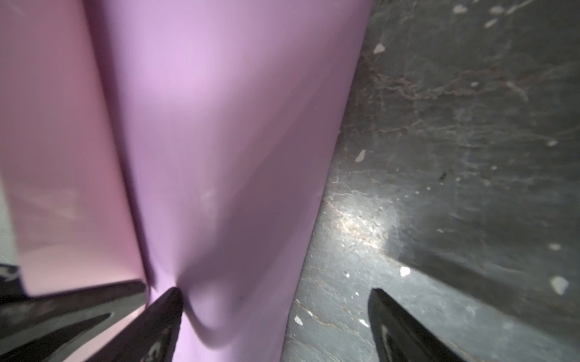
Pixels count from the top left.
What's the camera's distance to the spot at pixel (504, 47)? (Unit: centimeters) 7.0 centimeters.
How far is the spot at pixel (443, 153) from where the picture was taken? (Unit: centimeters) 8.6 centimeters.
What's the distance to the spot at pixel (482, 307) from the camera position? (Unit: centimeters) 9.2 centimeters.
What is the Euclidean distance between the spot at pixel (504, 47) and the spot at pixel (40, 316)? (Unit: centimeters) 19.2 centimeters.
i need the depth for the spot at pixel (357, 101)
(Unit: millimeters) 100 millimeters.
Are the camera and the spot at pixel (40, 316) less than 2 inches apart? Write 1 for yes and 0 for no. 0
